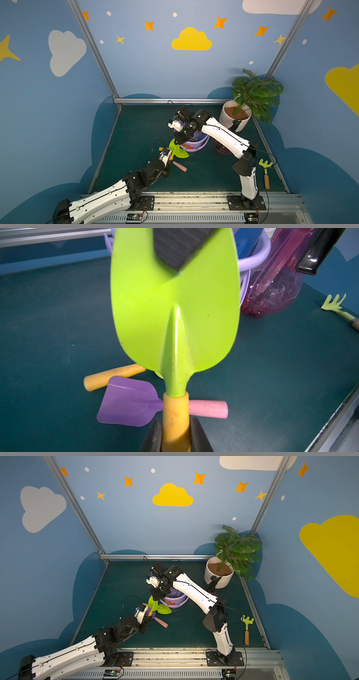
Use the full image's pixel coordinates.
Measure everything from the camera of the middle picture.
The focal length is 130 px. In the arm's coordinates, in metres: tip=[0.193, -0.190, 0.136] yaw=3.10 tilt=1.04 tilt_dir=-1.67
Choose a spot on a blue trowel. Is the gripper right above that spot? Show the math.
Blue trowel: at (246, 245)
Going straight down, the gripper lands at: (177, 420)
Offset right in the picture ≈ 0.096 m
Offset up in the picture ≈ 0.203 m
Picture right, in the arm's axes = (cos(yaw), sin(yaw)) = (cos(3.10), sin(3.10)) = (-0.999, 0.042)
Picture up, in the arm's axes = (-sin(yaw), cos(yaw)) = (-0.042, -0.999)
Move = offset right * picture right + offset up * picture up = 0.096 * (-0.999, 0.042) + 0.203 * (-0.042, -0.999) = (-0.104, -0.199) m
Target = tip + move = (0.193, -0.190) + (-0.104, -0.199) = (0.089, -0.389) m
Distance to move = sqrt((-0.104)^2 + (-0.199)^2) = 0.225 m
Lined up (within 0.02 m)? 0.225 >= 0.02, so no
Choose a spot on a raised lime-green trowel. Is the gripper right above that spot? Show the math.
Raised lime-green trowel: at (174, 315)
Going straight down, the gripper lands at: (177, 420)
Offset right in the picture ≈ -0.007 m
Offset up in the picture ≈ 0.044 m
Picture right, in the arm's axes = (cos(yaw), sin(yaw)) = (cos(3.10), sin(3.10)) = (-0.999, 0.042)
Picture up, in the arm's axes = (-sin(yaw), cos(yaw)) = (-0.042, -0.999)
Move = offset right * picture right + offset up * picture up = -0.007 * (-0.999, 0.042) + 0.044 * (-0.042, -0.999) = (0.005, -0.044) m
Target = tip + move = (0.193, -0.190) + (0.005, -0.044) = (0.198, -0.234) m
Distance to move = sqrt(0.005^2 + (-0.044)^2) = 0.044 m
Lined up (within 0.02 m)? 0.044 >= 0.02, so no
